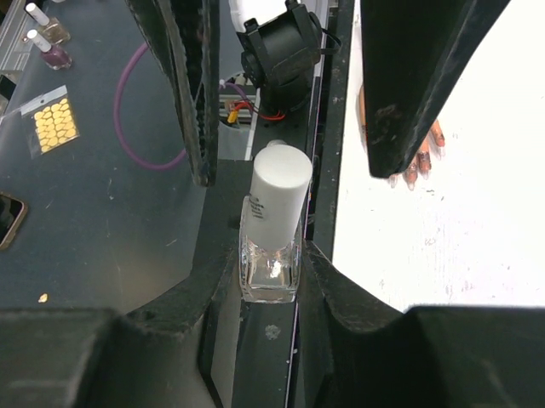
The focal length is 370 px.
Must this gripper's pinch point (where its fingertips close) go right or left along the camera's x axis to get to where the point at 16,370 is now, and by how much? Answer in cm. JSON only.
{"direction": "left", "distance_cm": 1.9}

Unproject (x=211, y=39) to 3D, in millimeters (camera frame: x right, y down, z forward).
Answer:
(-12, -33, 73)

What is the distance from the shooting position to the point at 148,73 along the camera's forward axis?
57.3 cm

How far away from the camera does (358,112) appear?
49.3 centimetres

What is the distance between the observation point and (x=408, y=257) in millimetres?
417

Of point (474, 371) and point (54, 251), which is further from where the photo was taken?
point (54, 251)

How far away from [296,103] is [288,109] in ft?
0.05

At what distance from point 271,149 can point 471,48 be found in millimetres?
54

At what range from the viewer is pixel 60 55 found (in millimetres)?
589

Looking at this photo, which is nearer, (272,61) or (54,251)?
(272,61)

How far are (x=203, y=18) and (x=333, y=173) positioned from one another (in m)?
0.41

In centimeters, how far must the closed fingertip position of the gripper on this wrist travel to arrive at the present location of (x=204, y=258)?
32.0

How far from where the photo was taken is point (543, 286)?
0.38 metres

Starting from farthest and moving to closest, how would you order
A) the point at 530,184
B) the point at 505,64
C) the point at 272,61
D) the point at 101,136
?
1. the point at 101,136
2. the point at 505,64
3. the point at 530,184
4. the point at 272,61

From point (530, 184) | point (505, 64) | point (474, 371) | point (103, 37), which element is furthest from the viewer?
point (103, 37)

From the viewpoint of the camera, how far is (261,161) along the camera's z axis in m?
0.10

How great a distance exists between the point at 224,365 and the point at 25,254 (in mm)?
520

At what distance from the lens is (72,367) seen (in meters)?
0.03

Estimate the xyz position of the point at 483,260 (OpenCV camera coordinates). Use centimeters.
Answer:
(23.2, 6.2, 40.2)

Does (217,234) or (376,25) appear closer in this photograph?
(376,25)

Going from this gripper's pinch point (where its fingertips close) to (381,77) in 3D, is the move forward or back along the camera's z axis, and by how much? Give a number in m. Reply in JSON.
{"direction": "back", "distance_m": 0.043}

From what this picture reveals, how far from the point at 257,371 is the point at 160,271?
0.17 meters

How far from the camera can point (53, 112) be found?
57.7 cm

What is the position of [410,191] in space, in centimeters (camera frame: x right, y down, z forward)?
(16.6, -1.5, 44.2)

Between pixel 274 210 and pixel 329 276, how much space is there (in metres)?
0.02

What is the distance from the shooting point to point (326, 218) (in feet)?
1.48

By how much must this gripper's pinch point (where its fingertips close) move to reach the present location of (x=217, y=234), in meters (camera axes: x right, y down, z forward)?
(-0.067, 0.020, 0.313)
